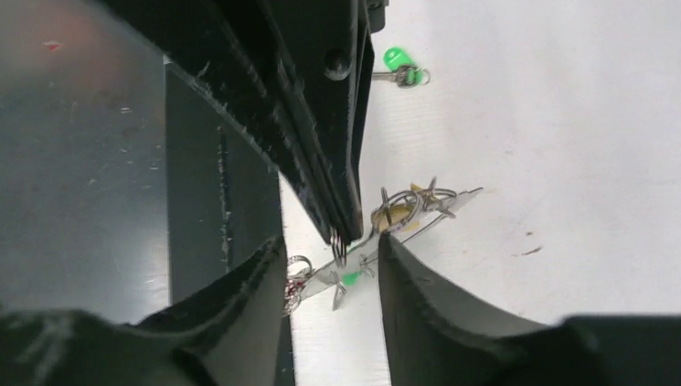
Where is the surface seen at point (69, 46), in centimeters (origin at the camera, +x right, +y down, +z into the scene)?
(-33.5, -18.1, 48.0)

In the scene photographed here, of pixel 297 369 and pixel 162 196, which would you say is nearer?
pixel 297 369

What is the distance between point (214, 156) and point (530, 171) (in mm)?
319

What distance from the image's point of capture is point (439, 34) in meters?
0.41

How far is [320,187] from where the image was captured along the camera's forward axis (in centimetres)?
13.7

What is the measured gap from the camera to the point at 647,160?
0.35 m

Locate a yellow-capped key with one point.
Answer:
(393, 216)

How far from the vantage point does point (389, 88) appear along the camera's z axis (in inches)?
15.89

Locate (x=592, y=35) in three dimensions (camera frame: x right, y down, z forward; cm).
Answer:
(24.2, -15.1, 37.9)

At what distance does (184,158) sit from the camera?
0.43 metres

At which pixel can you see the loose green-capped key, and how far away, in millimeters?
(396, 62), 405 millimeters

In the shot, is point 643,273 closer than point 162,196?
Yes

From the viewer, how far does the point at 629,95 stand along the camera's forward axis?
365mm

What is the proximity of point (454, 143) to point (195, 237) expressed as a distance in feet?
0.93

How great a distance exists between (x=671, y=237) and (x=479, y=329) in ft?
1.25

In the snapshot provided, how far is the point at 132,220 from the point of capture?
0.43 metres

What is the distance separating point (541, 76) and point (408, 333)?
1.226 feet

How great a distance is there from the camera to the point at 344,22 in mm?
92
